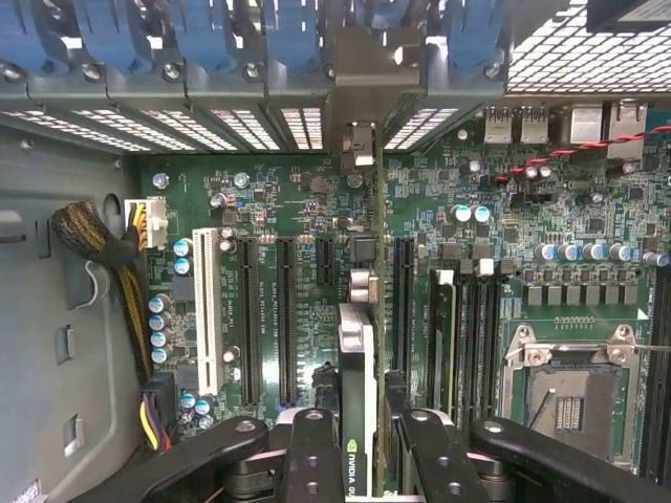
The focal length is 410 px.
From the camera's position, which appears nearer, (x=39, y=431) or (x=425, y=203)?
(x=39, y=431)

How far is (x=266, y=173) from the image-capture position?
214 millimetres

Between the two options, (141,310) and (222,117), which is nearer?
(222,117)

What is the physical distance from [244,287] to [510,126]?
0.156 meters

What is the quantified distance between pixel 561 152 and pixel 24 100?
19.4cm

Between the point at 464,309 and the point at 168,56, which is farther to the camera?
the point at 464,309

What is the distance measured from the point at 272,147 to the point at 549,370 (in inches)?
7.45

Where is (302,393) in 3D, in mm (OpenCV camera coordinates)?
(-18, 75, 227)

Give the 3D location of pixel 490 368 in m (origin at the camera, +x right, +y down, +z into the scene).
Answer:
(0.085, 0.061, 0.225)

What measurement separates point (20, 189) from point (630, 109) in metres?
0.249

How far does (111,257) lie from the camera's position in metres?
0.157

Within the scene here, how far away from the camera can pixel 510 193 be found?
0.216 metres

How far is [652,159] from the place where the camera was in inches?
8.51

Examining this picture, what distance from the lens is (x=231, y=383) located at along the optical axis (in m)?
0.226

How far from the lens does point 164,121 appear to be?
13.3 cm

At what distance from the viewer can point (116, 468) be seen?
199 mm

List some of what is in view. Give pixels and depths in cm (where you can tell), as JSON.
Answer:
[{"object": "green motherboard", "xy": [263, 200], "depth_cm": 21.6}, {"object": "CPU socket", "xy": [571, 389], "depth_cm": 22.7}, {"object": "gpu", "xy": [356, 357]}]

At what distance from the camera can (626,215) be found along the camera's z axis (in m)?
0.219
